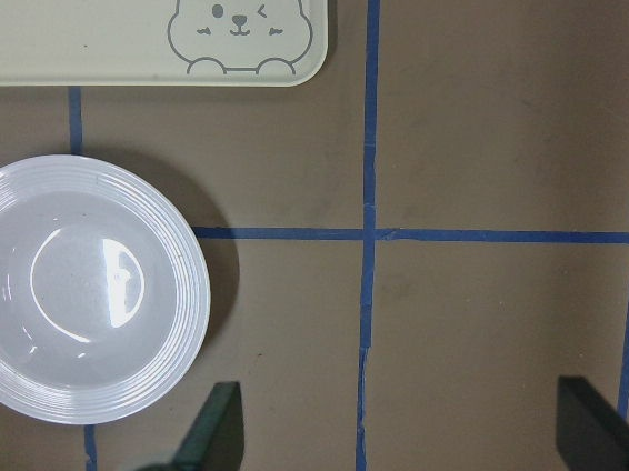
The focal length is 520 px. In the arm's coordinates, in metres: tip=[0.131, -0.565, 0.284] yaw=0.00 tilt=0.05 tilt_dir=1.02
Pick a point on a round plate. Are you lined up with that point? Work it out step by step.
Round plate: at (105, 284)
Going straight down, the gripper lands at: (364, 248)
Gap right in the picture: about -0.222 m
Gap up in the picture: about -0.025 m
Picture right, in the arm's axes = (cos(yaw), sin(yaw)) = (cos(0.00), sin(0.00)) = (1.000, 0.000)
Picture up, in the arm's axes = (-sin(yaw), cos(yaw)) = (0.000, 1.000)
Move = gap right * picture right + gap up * picture up = -0.222 * (1.000, 0.000) + (-0.025) * (0.000, 1.000) = (-0.222, -0.025) m
New position = tip + move = (0.131, -0.565) + (-0.222, -0.025) = (-0.091, -0.590) m
Length of the move = sqrt((-0.222)^2 + (-0.025)^2) = 0.223 m
Lined up (within 0.02 m)? 0.223 >= 0.02, so no
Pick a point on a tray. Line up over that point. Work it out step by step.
Tray: at (102, 10)
Going straight down, the gripper lands at: (364, 248)
Gap right in the picture: about -0.206 m
Gap up in the picture: about 0.200 m
Picture right, in the arm's axes = (cos(yaw), sin(yaw)) = (cos(0.00), sin(0.00)) = (1.000, 0.000)
Picture up, in the arm's axes = (-sin(yaw), cos(yaw)) = (0.000, 1.000)
Move = gap right * picture right + gap up * picture up = -0.206 * (1.000, 0.000) + 0.200 * (0.000, 1.000) = (-0.206, 0.200) m
New position = tip + move = (0.131, -0.565) + (-0.206, 0.200) = (-0.075, -0.365) m
Length of the move = sqrt((-0.206)^2 + 0.200^2) = 0.287 m
Lined up already (within 0.02 m)? 0.287 >= 0.02, so no
